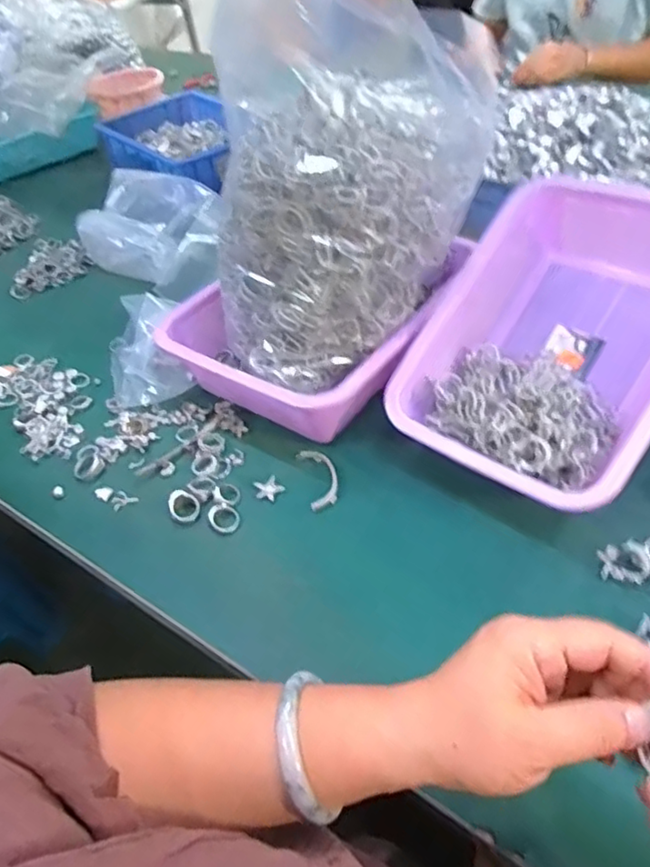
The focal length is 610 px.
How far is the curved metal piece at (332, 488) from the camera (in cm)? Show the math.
Opposite edges: (306, 449), (323, 510)
True size ≈ 5.5 cm
Apparent size = √((323 - 306)² + (510 - 449)²) = 63 px
Distance from the camera = focal length · true size / apparent size = 610 · 5.5 / 63 = 53.3 cm
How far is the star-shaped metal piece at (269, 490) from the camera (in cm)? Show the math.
Opposite edges: (254, 482), (273, 502)
True size ≈ 2.4 cm
Apparent size = √((273 - 254)² + (502 - 482)²) = 28 px
Distance from the camera = focal length · true size / apparent size = 610 · 2.4 / 28 = 52.3 cm
